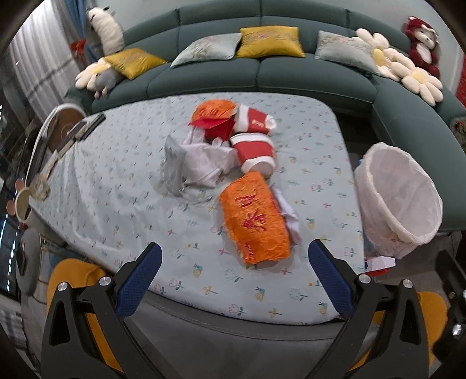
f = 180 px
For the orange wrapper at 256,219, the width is 3.3 inches.
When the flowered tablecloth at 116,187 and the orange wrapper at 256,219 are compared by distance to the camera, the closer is the orange wrapper.
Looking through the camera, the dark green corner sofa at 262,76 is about 32.0 inches away.
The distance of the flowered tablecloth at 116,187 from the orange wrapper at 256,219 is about 13.3 inches.
